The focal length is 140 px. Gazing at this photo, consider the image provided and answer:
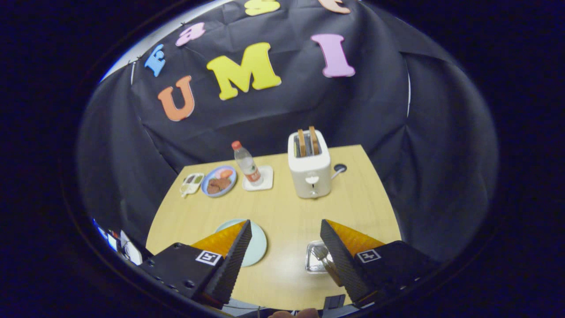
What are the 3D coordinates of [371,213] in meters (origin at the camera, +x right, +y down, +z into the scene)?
(0.272, 0.189, 0.371)

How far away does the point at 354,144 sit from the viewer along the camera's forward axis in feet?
2.56

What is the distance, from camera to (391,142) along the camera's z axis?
26.83 inches

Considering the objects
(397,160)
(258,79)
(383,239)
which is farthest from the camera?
(397,160)

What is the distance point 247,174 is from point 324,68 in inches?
25.72

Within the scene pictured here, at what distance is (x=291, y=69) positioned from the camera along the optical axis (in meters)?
0.54

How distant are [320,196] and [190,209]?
1.905 ft

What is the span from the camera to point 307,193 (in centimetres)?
45.2

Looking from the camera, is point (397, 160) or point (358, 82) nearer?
point (358, 82)

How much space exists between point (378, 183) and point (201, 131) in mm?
985

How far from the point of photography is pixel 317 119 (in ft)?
2.32

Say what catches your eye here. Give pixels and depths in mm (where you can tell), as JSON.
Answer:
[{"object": "wire cutlery holder", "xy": [314, 260]}, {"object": "white toaster", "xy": [309, 170], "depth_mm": 379}, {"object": "water bottle", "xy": [247, 164]}, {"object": "small tray", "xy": [191, 183], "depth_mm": 641}, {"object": "wooden table", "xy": [287, 207], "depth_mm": 470}, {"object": "pale green plate", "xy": [258, 245], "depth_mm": 358}]

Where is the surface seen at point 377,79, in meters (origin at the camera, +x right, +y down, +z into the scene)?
(0.464, -0.484, 0.484)

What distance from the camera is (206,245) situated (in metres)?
0.08

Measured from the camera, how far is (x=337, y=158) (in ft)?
1.99

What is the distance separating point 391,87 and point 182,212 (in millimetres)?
1276

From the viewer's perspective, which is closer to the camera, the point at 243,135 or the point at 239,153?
the point at 239,153

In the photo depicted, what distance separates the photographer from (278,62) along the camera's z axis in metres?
0.51
